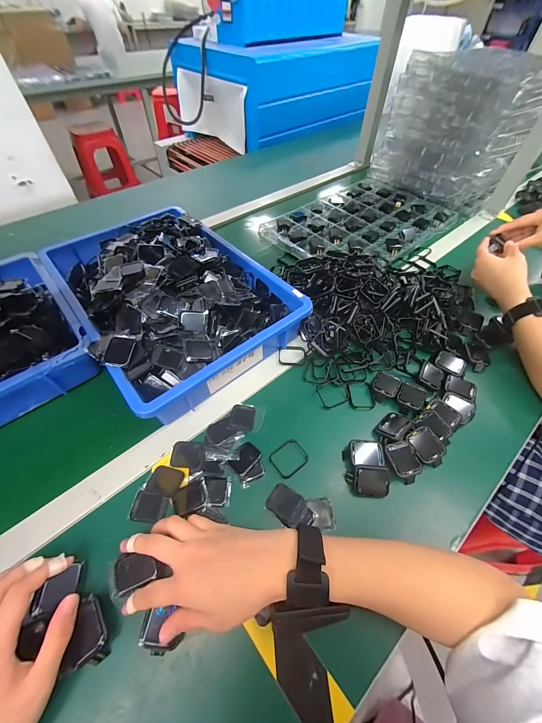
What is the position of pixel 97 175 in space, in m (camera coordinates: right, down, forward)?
(-1.244, -1.330, 1.965)

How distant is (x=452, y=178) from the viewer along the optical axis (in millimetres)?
692

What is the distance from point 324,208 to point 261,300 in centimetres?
44.4

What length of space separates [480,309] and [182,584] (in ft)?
2.095

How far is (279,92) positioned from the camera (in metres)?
1.016

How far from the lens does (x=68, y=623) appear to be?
246mm

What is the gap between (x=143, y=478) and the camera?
0.341m

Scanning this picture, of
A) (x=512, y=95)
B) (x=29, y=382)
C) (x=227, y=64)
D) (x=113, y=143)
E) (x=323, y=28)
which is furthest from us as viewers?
(x=113, y=143)

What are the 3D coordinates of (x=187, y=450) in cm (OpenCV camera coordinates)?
(-11.0, 11.8, 36.1)

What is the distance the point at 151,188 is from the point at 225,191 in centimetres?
30.5

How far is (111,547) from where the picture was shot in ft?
0.982

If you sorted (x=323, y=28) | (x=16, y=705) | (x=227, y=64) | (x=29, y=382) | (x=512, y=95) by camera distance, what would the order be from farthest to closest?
(x=323, y=28), (x=227, y=64), (x=512, y=95), (x=29, y=382), (x=16, y=705)

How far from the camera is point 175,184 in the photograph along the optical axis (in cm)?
108.3

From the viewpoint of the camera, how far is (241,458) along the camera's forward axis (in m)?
0.355

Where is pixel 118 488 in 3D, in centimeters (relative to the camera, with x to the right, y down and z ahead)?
(-18.9, 15.7, 33.8)

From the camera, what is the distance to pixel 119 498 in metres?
0.331

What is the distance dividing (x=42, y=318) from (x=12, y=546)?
0.314 metres

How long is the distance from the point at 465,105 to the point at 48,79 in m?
2.127

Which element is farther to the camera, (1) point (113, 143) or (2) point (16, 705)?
(1) point (113, 143)

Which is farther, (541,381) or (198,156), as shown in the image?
(198,156)

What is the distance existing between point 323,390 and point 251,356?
121mm

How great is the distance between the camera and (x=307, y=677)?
0.247 m

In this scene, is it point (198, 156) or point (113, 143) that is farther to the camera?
point (113, 143)
